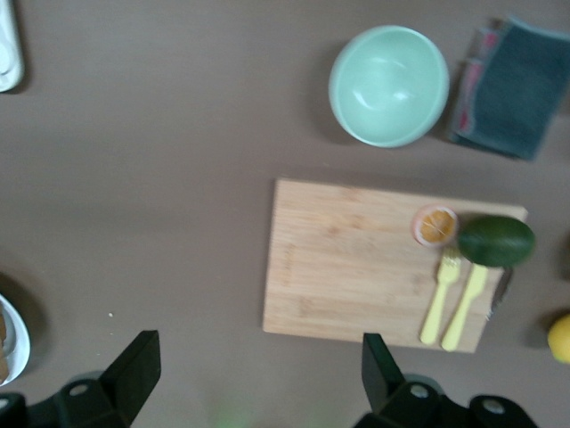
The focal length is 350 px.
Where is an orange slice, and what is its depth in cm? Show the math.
Position in the image: (434, 223)
Edge pixels: (412, 226), (457, 226)
Size in the image = 457 − 412 = 45 px
Real size ≈ 5.9 cm
Distance from the camera = focal length × real size / size in the image = 350 × 5.9 / 45 = 45.9 cm
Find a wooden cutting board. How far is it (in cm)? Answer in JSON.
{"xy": [349, 272], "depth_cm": 48.8}
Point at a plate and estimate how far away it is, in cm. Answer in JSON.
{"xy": [16, 343], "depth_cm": 52.1}
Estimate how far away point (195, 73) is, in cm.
41.9
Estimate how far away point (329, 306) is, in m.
0.509
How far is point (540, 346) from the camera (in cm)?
53.6
